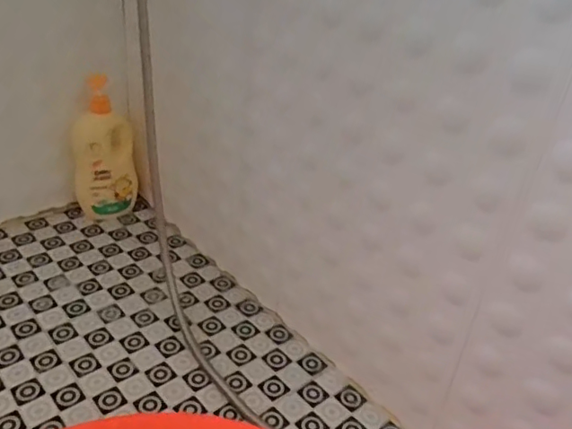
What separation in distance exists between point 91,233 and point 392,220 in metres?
0.648

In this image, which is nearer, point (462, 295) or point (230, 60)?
point (462, 295)

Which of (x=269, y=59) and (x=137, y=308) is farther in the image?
(x=137, y=308)

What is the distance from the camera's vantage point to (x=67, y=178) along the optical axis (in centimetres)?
106.1

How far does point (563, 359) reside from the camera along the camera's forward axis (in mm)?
516

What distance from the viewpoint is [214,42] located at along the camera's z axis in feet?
2.491

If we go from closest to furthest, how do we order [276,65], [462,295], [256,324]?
[462,295] → [276,65] → [256,324]

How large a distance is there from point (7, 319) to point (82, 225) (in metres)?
0.279

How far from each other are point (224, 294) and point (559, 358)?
1.826ft

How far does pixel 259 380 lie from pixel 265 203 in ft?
0.844

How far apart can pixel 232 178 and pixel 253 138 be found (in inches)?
3.06

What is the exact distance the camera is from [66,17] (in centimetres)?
92.5

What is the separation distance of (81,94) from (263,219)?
0.451 metres

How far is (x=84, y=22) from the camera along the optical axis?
937 mm

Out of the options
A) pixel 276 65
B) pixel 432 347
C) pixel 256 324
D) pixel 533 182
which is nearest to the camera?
pixel 533 182

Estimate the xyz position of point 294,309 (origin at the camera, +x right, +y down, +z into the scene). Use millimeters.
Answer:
(14, 146, 832)

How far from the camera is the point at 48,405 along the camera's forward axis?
0.695m

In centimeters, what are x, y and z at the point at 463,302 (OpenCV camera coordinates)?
(19.3, 9.6, 58.6)

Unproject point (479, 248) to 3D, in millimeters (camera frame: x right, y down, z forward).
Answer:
(197, 34, 552)

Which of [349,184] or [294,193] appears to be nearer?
[349,184]

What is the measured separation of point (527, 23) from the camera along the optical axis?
433mm

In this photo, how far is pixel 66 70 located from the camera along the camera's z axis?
0.966 meters

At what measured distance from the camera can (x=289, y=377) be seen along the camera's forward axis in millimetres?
777
